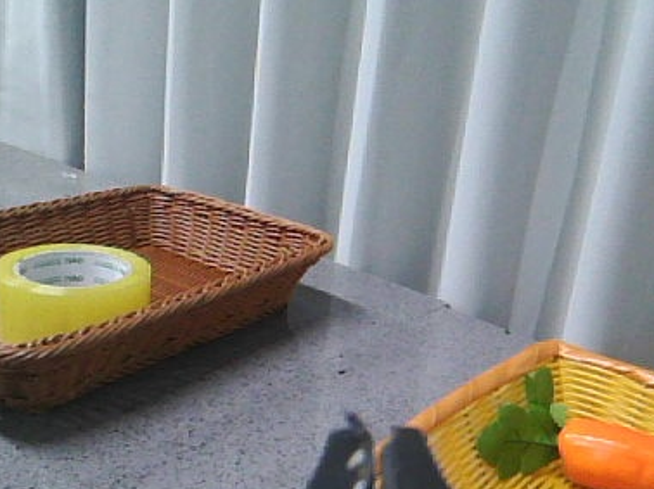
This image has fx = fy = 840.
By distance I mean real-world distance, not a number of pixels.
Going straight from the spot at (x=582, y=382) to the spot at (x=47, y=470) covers 13.6 inches.
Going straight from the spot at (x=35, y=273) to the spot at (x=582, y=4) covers 20.1 inches.
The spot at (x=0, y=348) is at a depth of 19.9 inches.
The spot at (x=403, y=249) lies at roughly 34.8 inches from the camera.
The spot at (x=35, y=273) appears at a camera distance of 25.6 inches.
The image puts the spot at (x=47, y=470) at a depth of 19.8 inches.
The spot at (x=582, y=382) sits 22.4 inches from the camera.
